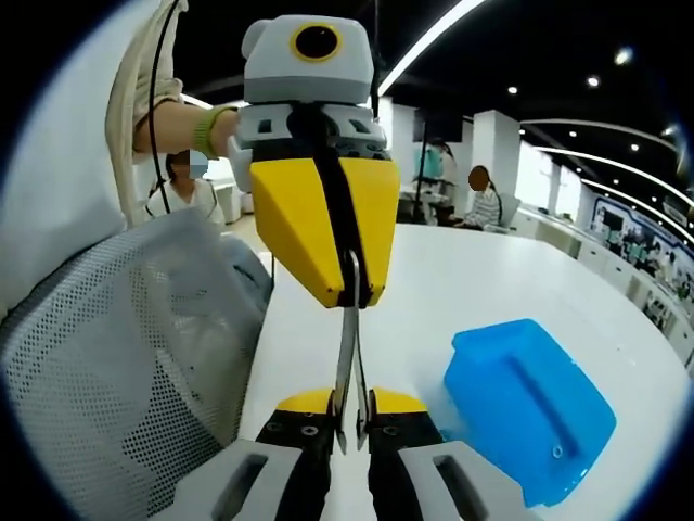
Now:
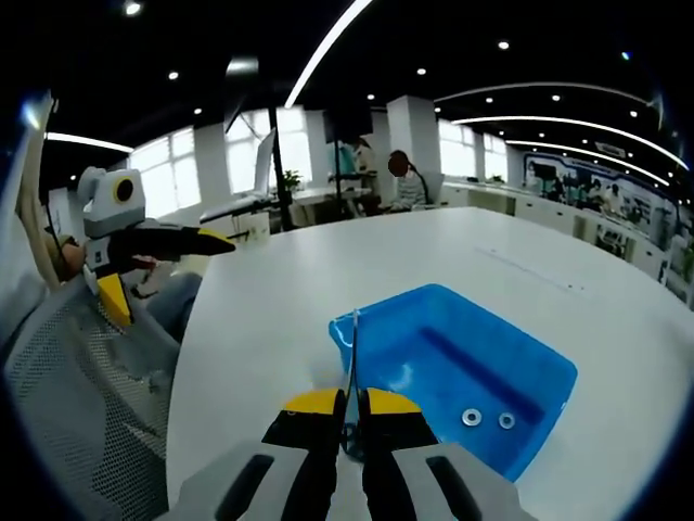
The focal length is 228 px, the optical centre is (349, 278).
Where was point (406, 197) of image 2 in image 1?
[480, 213]
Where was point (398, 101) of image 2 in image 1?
[486, 114]
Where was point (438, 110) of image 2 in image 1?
[523, 132]
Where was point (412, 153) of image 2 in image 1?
[492, 171]
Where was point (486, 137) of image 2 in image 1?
[563, 170]
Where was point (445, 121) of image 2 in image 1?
[527, 144]
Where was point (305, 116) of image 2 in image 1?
[392, 110]
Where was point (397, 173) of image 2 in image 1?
[476, 187]
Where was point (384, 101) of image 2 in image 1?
[472, 111]
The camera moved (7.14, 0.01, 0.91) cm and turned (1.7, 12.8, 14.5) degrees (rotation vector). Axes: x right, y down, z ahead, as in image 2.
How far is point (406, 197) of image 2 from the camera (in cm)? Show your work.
Match in image 1: (480, 213)
Lens distortion: too large to triangulate
Estimated depth ≈ 207.2 cm
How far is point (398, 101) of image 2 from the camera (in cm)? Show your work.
Match in image 1: (486, 114)
Lens distortion: too large to triangulate
Estimated depth ≈ 322.1 cm
